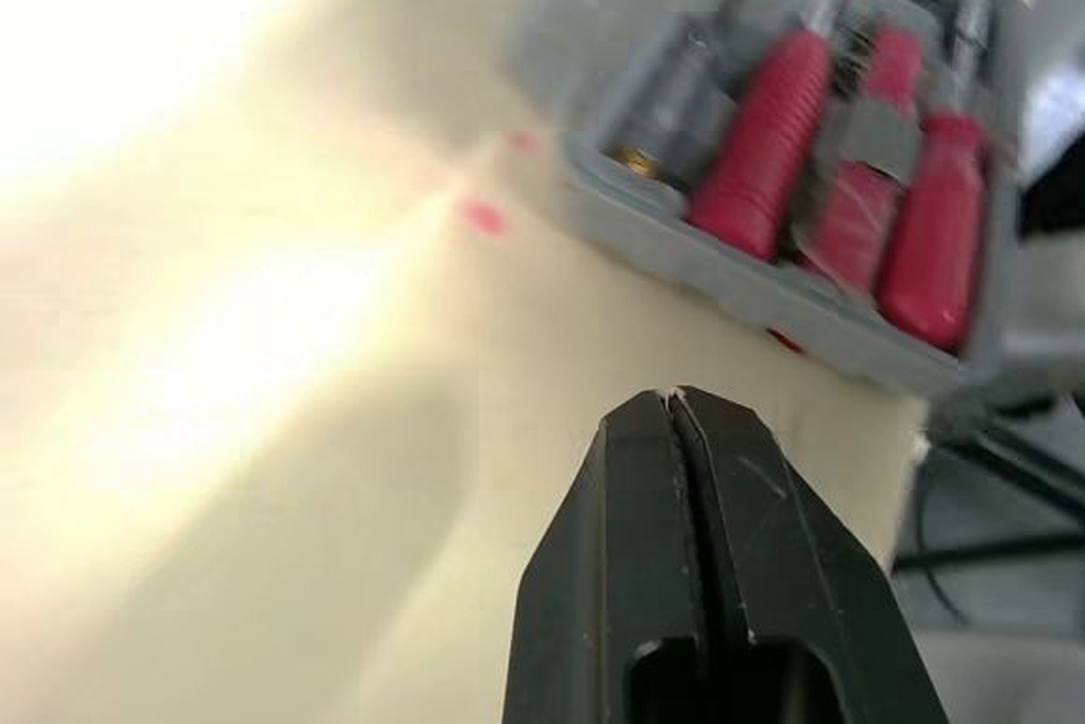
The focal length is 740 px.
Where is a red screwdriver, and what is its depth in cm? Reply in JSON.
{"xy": [741, 199], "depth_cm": 17.4}
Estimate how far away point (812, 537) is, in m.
0.07
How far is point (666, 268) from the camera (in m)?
0.17
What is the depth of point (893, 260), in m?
0.18
